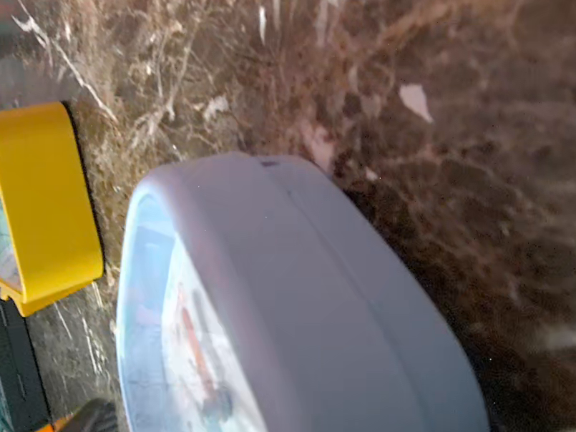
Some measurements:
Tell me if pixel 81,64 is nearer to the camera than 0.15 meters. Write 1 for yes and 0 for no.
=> 0
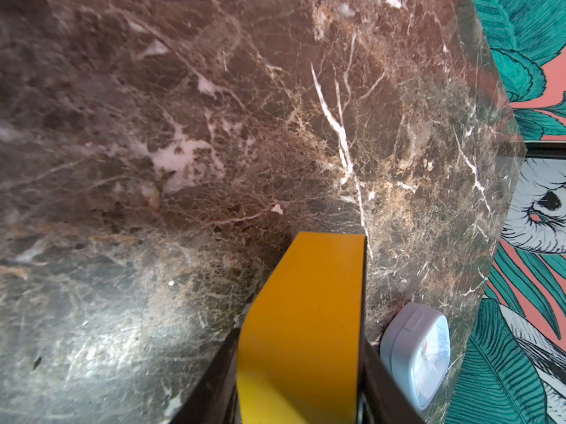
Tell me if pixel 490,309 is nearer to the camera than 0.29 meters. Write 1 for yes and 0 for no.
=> 0
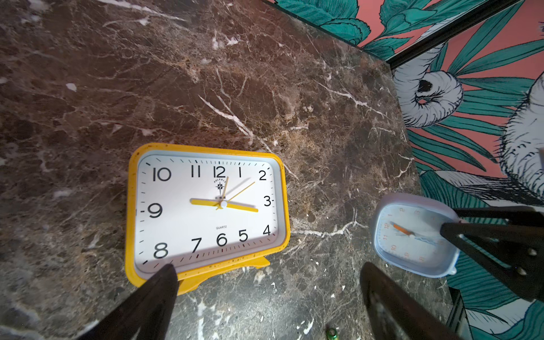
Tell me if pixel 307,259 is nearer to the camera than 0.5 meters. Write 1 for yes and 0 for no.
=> 1
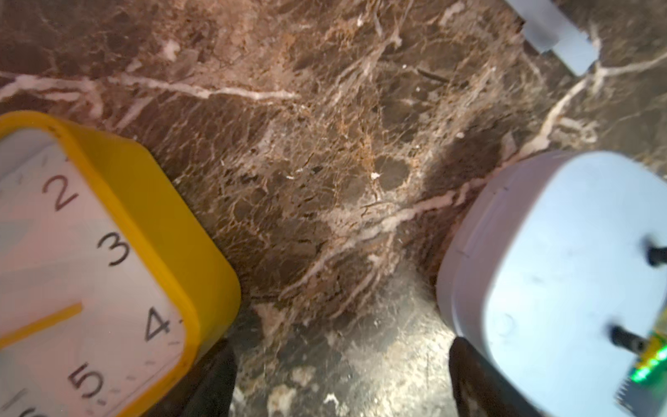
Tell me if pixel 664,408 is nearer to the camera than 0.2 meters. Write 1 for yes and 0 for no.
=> 1
